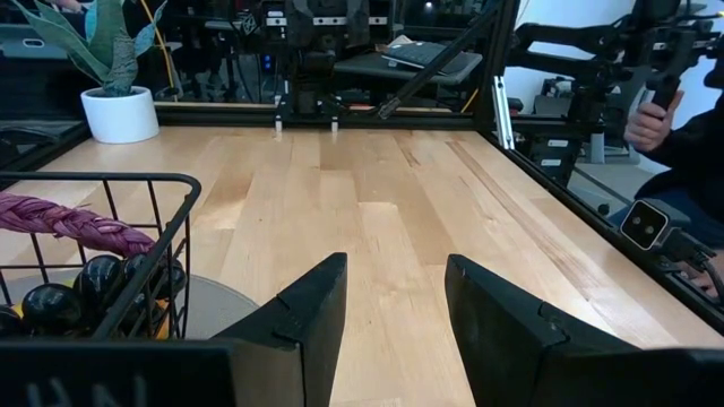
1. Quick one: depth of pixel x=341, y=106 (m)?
0.801
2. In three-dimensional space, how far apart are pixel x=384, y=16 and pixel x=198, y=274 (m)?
0.447
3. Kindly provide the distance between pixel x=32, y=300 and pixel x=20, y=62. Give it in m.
3.288
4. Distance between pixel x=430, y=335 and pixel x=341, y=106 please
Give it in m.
0.606
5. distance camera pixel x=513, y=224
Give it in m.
0.478
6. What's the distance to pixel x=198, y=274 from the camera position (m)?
0.352
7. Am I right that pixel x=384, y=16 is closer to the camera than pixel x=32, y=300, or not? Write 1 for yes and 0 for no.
0
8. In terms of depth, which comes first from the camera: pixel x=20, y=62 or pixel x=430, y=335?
pixel x=430, y=335
